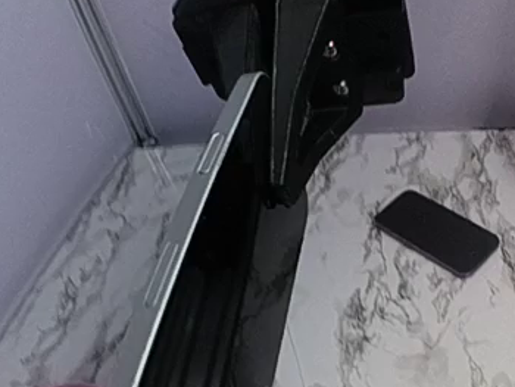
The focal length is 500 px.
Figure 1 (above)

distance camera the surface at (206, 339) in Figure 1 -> about 115 mm
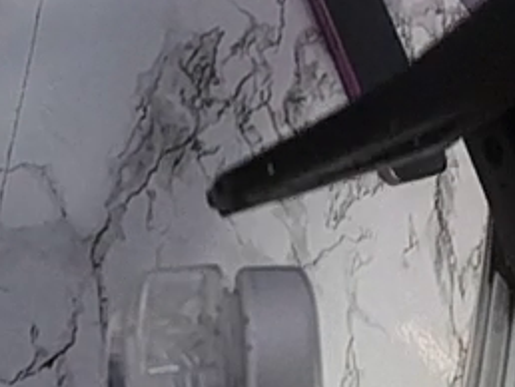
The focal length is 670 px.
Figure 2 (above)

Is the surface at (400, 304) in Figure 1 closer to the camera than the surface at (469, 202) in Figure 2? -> no
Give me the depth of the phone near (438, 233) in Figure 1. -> about 545 mm
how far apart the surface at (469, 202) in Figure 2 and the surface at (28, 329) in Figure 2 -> about 309 mm
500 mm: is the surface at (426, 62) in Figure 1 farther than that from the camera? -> yes
